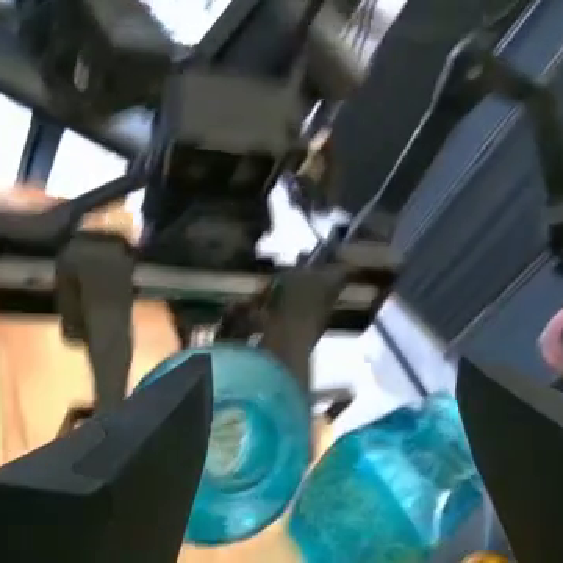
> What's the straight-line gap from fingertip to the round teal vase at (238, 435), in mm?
60 millimetres
